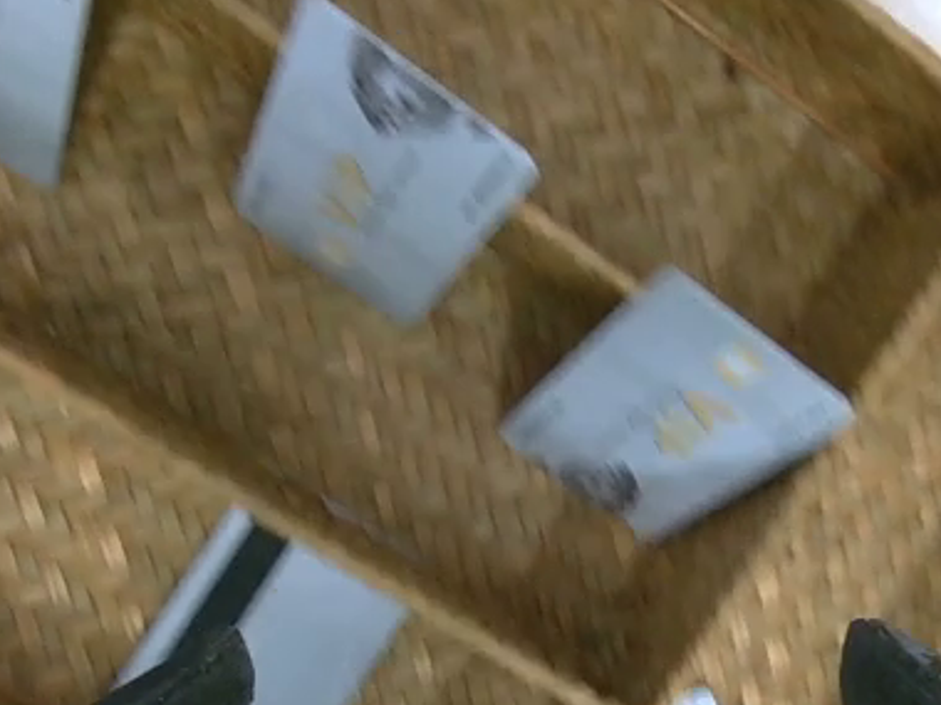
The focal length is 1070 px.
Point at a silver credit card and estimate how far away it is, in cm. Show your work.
Pixel: (385, 181)
Opposite edges: (266, 94), (476, 251)
Size in the image = √((476 − 266)² + (251 − 94)²) = 262 px
Actual size ≈ 5.6 cm
Depth = focal length × actual size ÷ size in the image = 1070 × 5.6 ÷ 262 = 22.9 cm
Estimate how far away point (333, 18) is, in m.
0.20
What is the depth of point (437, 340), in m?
0.29
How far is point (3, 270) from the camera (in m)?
0.27
